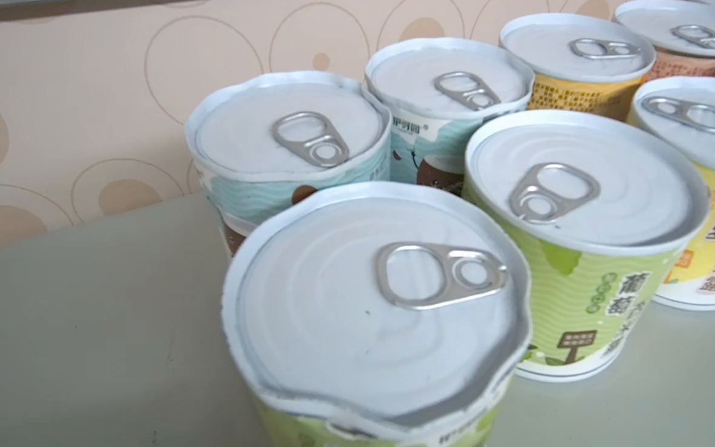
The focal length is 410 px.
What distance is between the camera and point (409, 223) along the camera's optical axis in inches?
4.39

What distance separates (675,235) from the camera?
106 mm

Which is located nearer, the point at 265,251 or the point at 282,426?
the point at 282,426

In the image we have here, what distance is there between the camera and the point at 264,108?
166 millimetres

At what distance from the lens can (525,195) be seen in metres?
0.122

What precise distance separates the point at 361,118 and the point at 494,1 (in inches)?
14.83

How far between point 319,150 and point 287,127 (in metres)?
0.019

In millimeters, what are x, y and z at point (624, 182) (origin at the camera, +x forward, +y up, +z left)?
(125, 12, -85)

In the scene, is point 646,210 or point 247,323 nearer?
point 247,323

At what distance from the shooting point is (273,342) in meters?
0.087

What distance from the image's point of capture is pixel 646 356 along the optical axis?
0.144 m

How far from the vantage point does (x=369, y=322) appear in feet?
0.294

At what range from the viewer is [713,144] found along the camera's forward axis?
0.457 ft

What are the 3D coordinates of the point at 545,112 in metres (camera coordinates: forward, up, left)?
(0.155, 0.040, -0.073)

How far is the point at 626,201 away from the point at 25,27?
0.436 meters

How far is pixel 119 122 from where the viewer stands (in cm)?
41.8

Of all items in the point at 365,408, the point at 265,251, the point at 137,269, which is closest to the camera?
the point at 365,408

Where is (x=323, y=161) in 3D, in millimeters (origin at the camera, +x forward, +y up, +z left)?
(140, 19, 11)

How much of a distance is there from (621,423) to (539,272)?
0.211 ft

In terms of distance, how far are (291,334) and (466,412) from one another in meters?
0.039

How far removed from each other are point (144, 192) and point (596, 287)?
467 millimetres

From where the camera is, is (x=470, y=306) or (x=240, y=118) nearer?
(x=470, y=306)

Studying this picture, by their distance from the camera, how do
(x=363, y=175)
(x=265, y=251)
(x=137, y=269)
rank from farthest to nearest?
1. (x=137, y=269)
2. (x=363, y=175)
3. (x=265, y=251)
